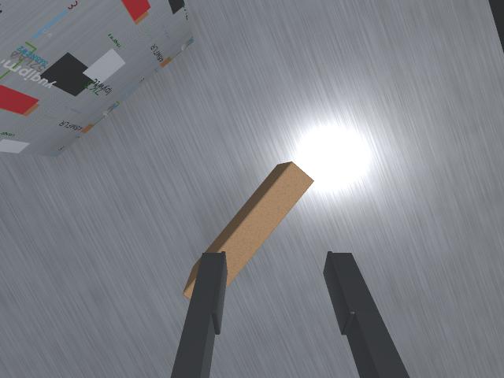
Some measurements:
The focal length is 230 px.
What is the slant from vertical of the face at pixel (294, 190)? 90°
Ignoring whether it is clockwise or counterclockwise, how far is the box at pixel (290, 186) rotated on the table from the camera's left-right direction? 50°
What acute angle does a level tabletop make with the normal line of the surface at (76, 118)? 0°
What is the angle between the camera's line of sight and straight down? 7°
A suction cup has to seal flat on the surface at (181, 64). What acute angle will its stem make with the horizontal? 90°
